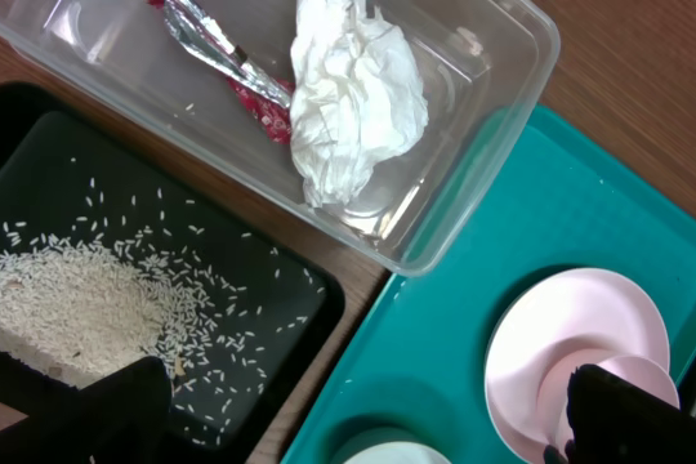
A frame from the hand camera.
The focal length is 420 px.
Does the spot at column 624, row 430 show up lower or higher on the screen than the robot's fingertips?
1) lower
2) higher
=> 1
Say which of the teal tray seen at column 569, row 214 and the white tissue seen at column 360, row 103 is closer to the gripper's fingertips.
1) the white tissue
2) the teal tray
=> 1
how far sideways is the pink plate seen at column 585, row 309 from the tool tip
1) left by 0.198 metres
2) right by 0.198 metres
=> 2
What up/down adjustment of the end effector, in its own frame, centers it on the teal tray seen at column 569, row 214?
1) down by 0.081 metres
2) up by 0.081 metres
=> 1
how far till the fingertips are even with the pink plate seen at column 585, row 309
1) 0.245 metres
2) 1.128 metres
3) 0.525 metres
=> 1
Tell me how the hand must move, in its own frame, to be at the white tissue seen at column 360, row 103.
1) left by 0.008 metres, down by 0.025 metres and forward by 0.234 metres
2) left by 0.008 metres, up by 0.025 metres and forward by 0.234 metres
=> 2
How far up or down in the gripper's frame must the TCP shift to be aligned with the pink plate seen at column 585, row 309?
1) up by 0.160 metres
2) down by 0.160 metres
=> 2
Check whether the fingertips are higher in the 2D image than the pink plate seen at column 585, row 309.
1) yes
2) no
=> 2
